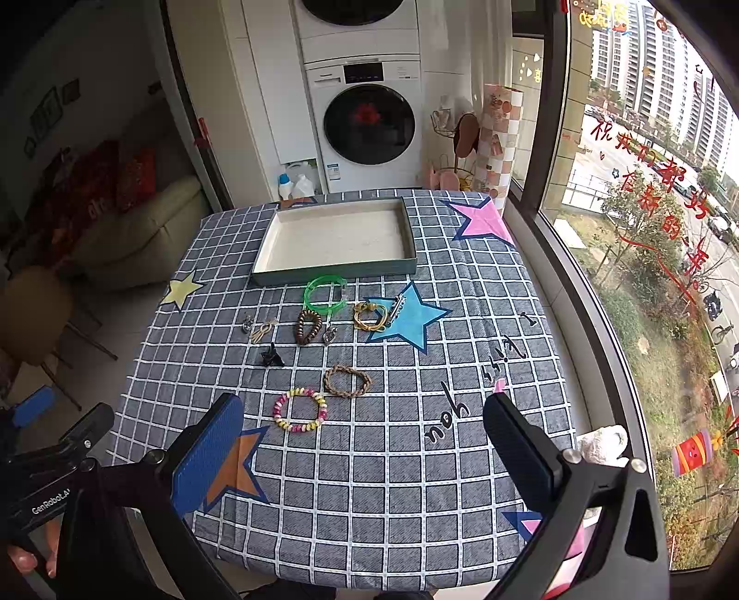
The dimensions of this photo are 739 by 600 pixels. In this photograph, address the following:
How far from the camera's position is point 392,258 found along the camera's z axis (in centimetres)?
50.9

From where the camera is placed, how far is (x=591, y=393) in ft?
2.51

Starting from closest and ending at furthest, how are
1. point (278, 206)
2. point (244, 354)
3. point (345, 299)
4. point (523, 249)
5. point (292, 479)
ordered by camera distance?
point (292, 479) < point (244, 354) < point (345, 299) < point (278, 206) < point (523, 249)

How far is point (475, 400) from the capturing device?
1.120 feet

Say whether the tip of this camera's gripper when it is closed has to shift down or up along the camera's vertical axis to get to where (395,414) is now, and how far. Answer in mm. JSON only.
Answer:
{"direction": "down", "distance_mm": 90}

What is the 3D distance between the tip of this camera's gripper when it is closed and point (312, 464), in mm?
246

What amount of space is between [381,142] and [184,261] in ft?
4.13

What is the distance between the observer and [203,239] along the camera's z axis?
0.64 meters

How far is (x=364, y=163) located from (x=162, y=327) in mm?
1426

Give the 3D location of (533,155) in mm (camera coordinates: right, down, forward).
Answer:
(807, -751, 1001)

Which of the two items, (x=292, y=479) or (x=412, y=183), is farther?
(x=412, y=183)

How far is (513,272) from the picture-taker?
466 millimetres

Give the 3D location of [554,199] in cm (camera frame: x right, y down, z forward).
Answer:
(97.1, -58.5, 110.1)

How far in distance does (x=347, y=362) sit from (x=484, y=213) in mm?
464

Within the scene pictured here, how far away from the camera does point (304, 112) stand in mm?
1254

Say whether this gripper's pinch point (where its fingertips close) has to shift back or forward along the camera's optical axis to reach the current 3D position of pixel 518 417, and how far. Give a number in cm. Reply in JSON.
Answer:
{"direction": "back", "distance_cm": 4.7}

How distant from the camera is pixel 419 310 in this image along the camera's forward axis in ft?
1.44

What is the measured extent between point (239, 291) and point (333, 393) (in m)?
0.28

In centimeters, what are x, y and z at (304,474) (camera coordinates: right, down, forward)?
(-7.0, 19.6, 30.7)

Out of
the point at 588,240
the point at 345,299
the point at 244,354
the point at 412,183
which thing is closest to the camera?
the point at 244,354

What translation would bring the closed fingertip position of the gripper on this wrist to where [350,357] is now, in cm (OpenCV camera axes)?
(-1.7, 2.3, 27.3)

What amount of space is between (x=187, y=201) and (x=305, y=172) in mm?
733

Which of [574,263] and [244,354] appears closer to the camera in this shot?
[244,354]

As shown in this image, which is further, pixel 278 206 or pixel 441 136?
pixel 441 136

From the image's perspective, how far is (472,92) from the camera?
1.09 metres

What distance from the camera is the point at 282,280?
494 millimetres

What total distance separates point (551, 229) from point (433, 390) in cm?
121.2
